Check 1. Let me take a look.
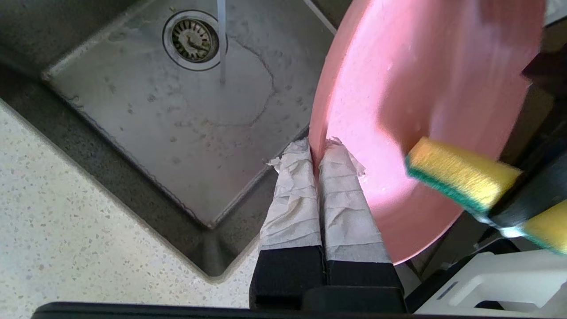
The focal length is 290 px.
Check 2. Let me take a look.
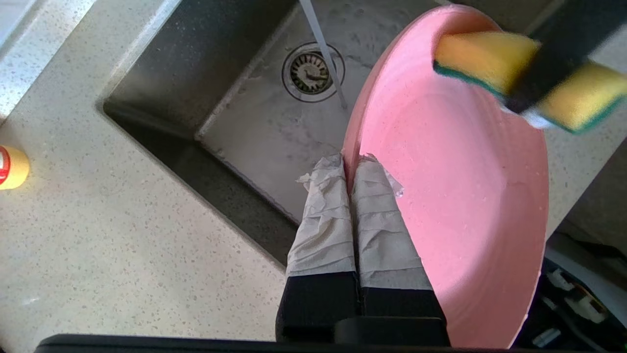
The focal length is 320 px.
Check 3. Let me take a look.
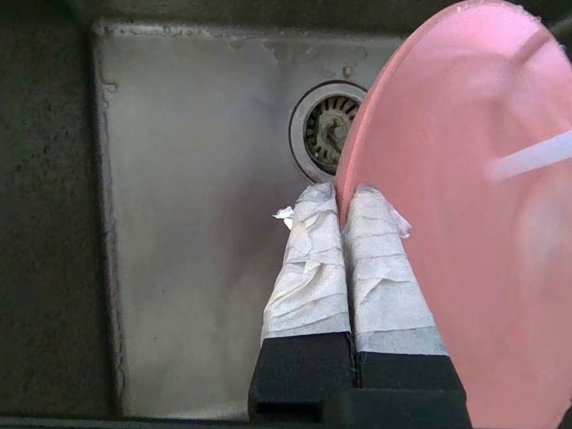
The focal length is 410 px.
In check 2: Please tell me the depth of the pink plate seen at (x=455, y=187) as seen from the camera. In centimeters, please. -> ~21.7 cm.
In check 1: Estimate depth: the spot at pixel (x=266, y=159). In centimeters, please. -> ~59.6 cm.
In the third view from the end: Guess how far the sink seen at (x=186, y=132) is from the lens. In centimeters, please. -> ~55.7 cm.
